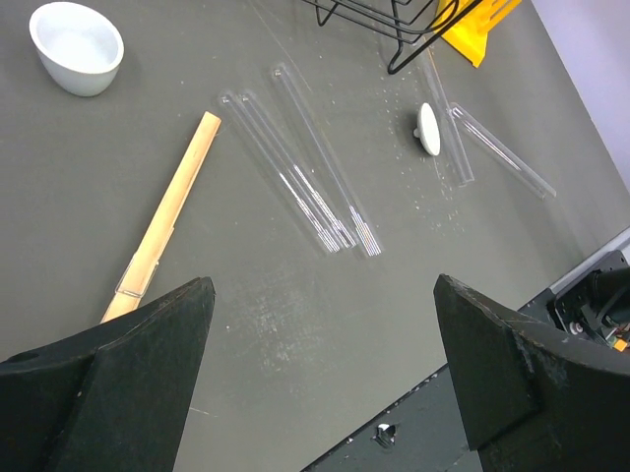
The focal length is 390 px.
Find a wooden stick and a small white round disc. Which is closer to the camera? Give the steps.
Wooden stick: at (136, 279), depth: about 21.5 cm
Small white round disc: at (427, 130), depth: about 37.8 cm
Comparison: 21.5 < 37.8
Closer: wooden stick
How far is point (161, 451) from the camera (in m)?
0.103
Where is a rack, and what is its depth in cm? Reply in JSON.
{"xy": [388, 24], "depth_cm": 39.9}
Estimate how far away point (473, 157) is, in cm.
43.0
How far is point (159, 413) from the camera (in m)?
0.102
